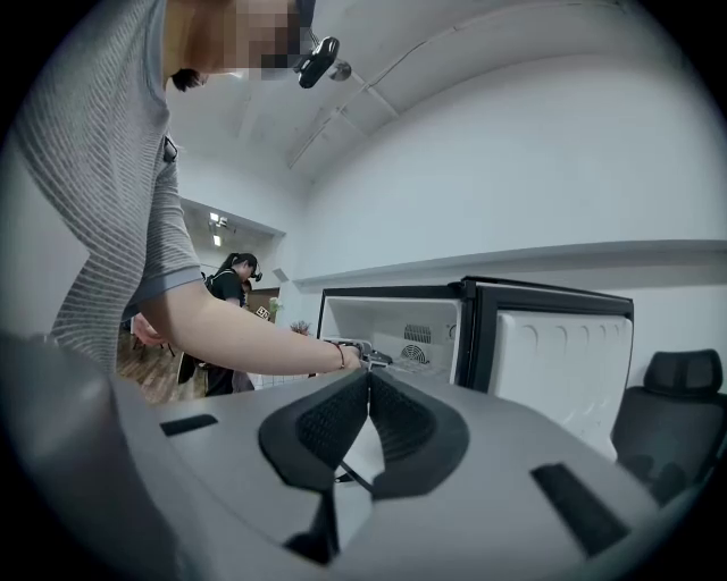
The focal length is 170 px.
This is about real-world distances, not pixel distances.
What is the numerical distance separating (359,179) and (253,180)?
1555 mm

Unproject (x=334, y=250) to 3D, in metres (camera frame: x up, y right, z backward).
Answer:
(0.359, -0.319, -1.627)

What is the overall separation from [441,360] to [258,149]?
10.411ft

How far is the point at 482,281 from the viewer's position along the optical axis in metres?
0.189

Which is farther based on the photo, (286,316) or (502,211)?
(286,316)

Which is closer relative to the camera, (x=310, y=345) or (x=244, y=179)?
(x=310, y=345)

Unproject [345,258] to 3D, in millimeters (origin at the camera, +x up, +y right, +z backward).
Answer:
(252, -188, -1471)

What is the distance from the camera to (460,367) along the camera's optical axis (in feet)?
0.598

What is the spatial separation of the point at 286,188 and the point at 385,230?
6.594 ft

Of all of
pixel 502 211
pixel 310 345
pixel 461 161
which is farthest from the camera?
pixel 461 161

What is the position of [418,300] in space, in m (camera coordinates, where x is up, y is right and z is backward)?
(-0.023, 0.089, -0.292)

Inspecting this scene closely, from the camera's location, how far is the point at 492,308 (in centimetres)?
17.3

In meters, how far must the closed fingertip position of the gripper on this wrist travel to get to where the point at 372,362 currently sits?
0.265

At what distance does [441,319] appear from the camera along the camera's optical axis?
45.3 cm

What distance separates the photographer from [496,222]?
0.679 metres

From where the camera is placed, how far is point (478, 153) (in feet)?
2.466

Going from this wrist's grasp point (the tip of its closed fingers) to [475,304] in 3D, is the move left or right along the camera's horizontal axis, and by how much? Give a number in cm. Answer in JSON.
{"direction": "right", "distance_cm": 13.5}

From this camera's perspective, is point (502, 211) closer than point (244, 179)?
Yes

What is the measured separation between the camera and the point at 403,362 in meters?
0.502

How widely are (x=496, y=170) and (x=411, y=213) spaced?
56.7 centimetres

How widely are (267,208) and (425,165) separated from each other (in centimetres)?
209.0

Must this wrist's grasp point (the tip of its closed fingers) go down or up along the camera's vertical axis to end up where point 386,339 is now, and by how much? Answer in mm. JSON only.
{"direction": "down", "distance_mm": 126}

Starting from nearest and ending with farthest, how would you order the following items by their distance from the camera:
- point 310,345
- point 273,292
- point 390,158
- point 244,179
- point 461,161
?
point 310,345 → point 461,161 → point 390,158 → point 244,179 → point 273,292

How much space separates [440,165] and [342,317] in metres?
1.132

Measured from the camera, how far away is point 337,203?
5.780 ft

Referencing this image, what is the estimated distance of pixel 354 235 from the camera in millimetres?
1441

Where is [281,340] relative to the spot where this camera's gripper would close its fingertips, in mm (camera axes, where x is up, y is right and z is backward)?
(-28, -122, -128)
